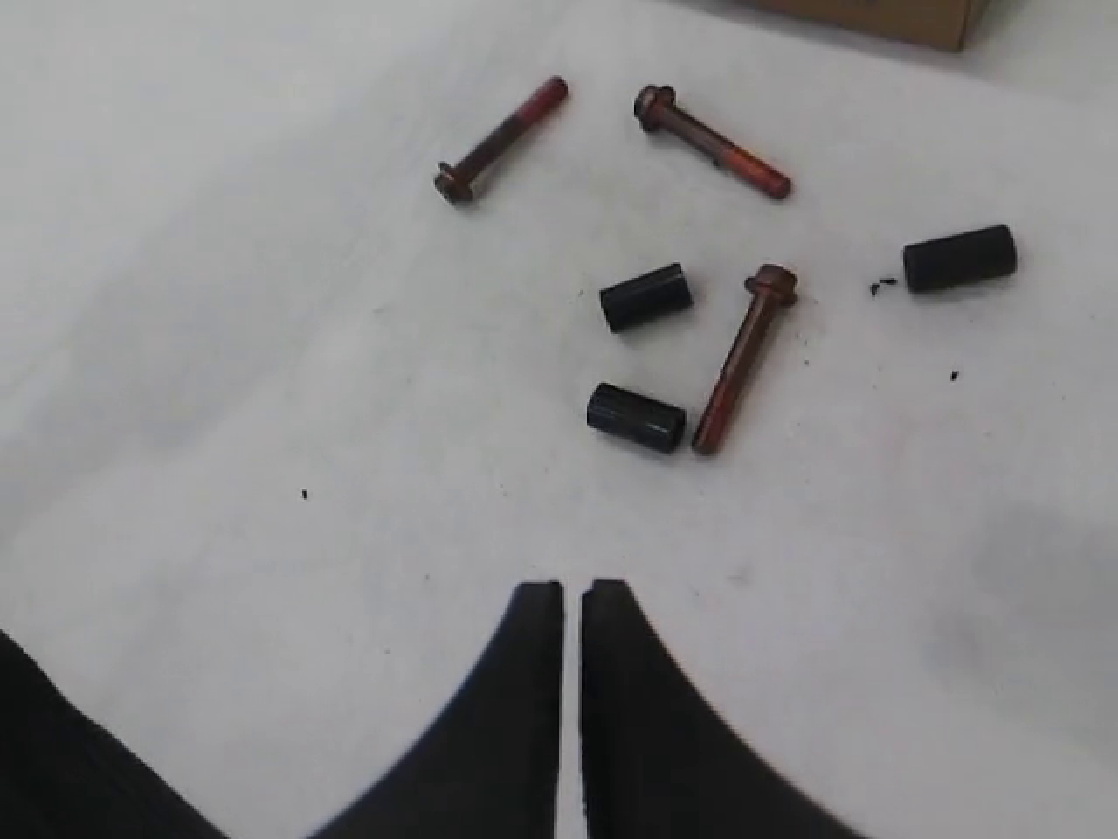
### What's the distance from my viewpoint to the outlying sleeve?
294 mm.

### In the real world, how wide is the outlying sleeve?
18 mm.

